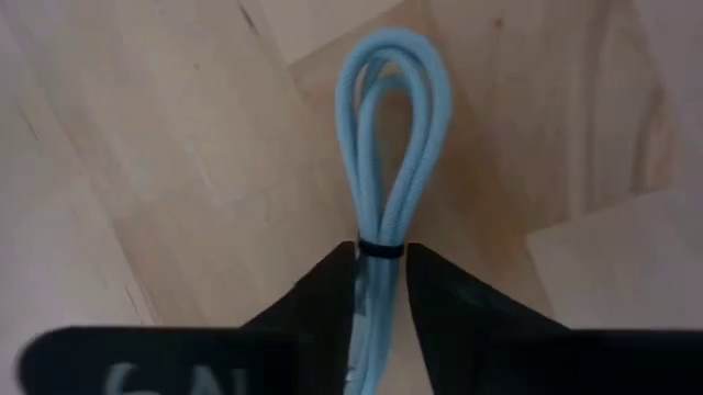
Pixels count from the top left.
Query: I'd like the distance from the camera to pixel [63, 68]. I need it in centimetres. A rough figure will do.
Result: Around 13 cm.
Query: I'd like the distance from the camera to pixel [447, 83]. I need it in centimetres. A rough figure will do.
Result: Around 9 cm.
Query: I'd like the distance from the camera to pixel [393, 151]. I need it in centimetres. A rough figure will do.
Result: Around 11 cm.
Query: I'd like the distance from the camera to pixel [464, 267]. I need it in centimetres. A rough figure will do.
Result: Around 12 cm.
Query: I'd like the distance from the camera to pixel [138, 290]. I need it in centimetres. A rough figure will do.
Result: Around 14 cm.
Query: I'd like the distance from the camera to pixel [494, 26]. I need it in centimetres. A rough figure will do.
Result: Around 10 cm.
